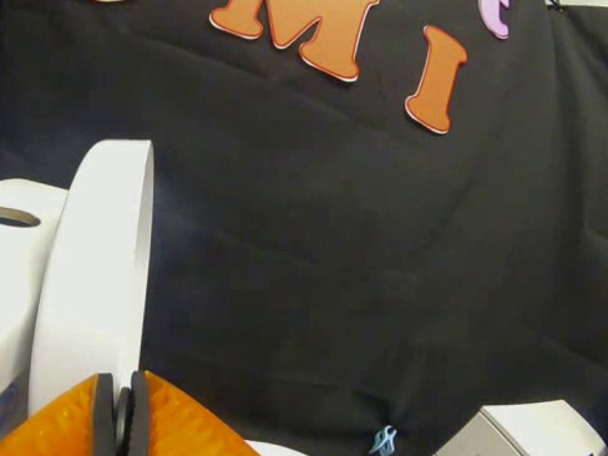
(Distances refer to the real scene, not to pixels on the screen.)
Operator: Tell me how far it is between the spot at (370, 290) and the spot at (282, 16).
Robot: About 32.6 in, straight-line.
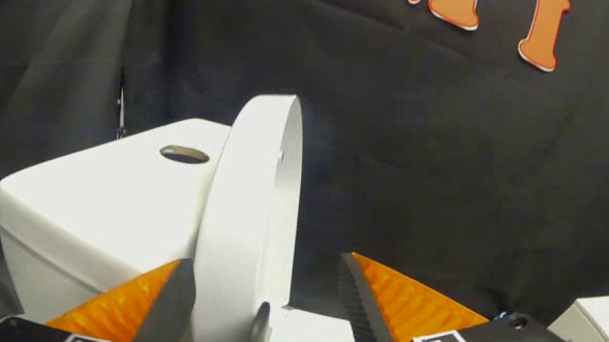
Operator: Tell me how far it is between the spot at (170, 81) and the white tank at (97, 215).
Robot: About 36.0 in, straight-line.
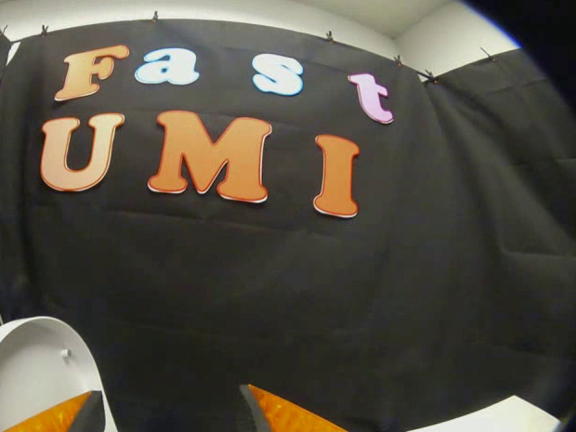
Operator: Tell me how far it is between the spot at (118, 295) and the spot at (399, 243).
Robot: About 41.0 in, straight-line.
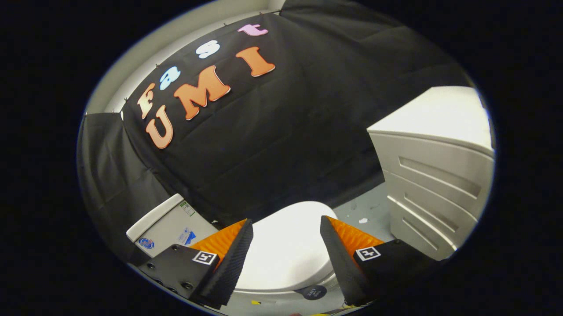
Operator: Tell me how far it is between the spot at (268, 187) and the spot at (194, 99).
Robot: About 35.5 in, straight-line.
